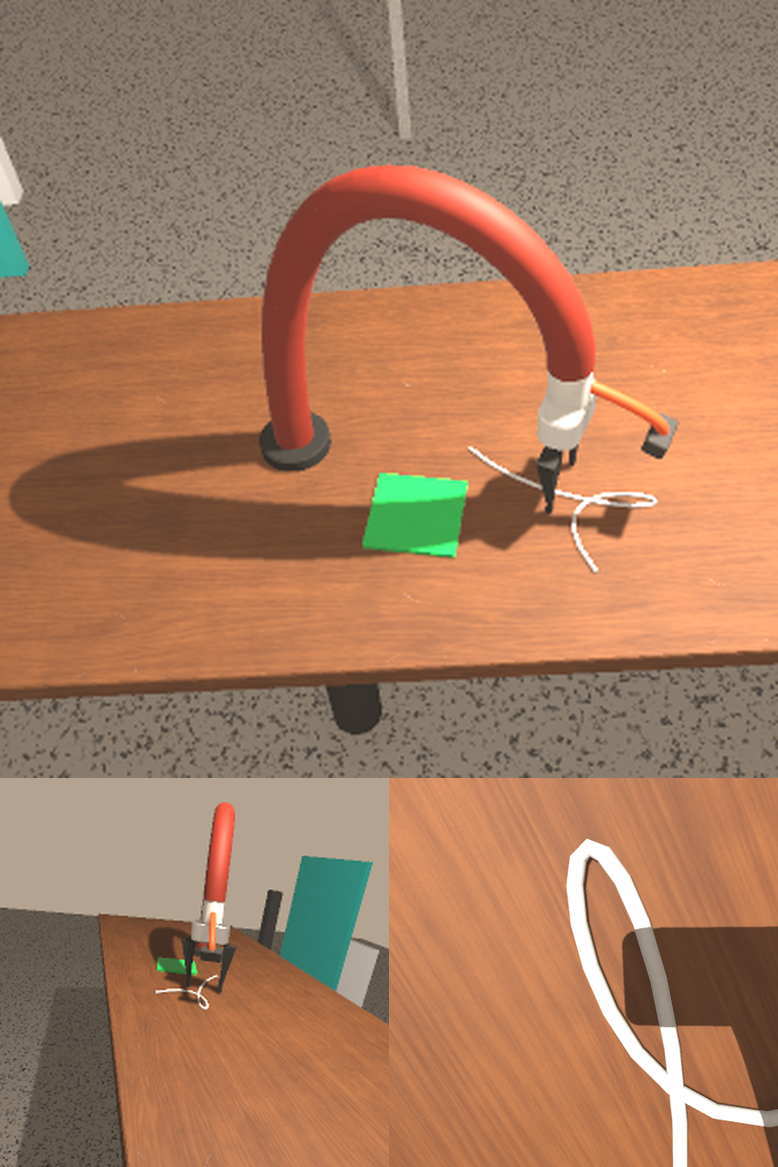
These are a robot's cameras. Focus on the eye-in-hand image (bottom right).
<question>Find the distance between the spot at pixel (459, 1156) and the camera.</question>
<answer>13 cm</answer>
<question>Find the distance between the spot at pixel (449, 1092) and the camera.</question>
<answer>12 cm</answer>
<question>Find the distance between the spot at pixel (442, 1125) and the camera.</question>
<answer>12 cm</answer>
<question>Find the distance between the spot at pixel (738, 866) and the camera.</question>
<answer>10 cm</answer>
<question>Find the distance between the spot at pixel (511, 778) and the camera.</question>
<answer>10 cm</answer>
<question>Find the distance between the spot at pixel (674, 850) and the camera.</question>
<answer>10 cm</answer>
